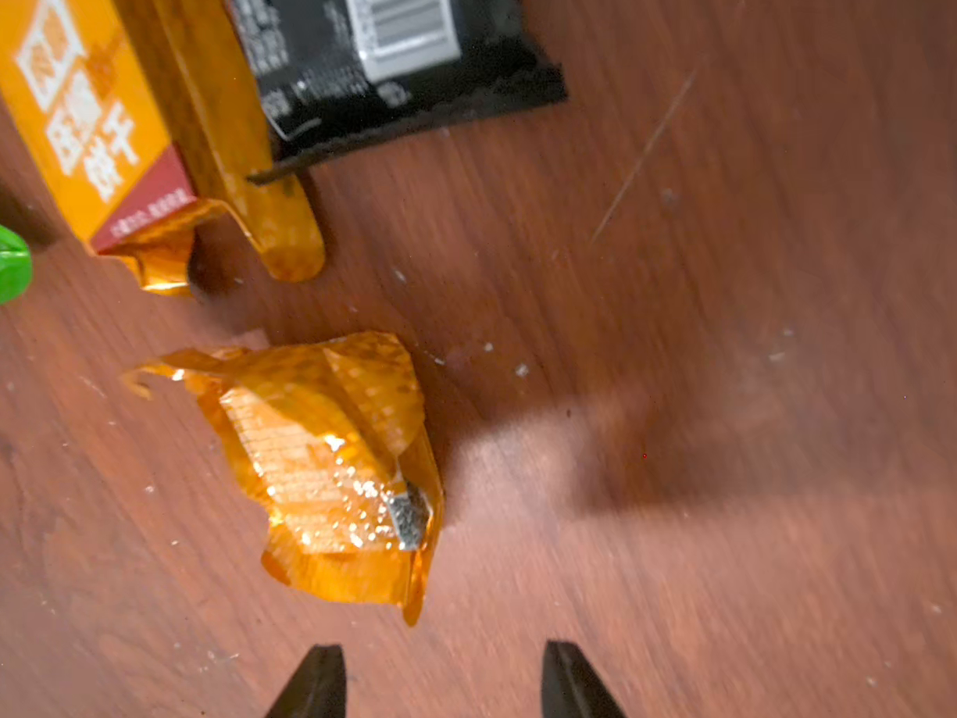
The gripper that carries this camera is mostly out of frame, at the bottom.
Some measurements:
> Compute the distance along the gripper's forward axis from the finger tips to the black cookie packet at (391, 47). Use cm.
1.8 cm
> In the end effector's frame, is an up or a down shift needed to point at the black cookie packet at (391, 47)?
up
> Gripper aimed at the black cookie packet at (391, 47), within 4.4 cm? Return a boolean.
false
